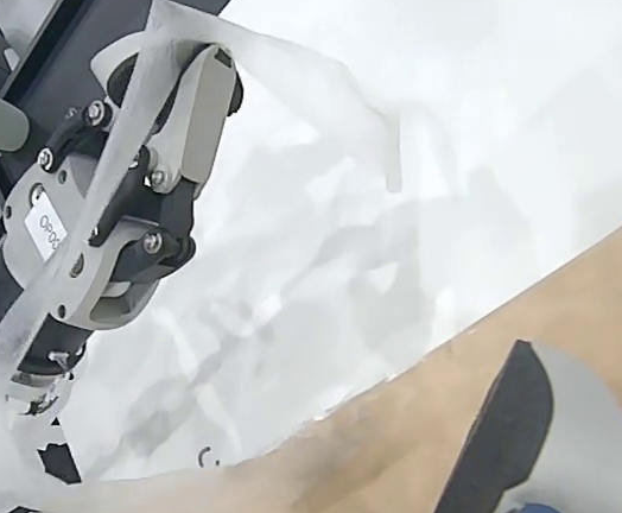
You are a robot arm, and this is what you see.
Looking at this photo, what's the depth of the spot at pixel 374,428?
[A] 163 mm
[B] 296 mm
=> [A]
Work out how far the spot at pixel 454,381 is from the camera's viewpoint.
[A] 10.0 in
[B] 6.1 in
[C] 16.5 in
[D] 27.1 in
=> [B]
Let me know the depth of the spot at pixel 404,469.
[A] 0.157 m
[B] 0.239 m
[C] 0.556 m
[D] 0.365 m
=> [A]
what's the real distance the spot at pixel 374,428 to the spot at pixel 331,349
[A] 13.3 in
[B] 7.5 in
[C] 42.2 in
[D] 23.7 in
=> [B]
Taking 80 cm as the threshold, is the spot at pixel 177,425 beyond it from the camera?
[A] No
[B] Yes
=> [A]
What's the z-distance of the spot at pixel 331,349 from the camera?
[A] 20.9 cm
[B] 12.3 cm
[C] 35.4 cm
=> [C]
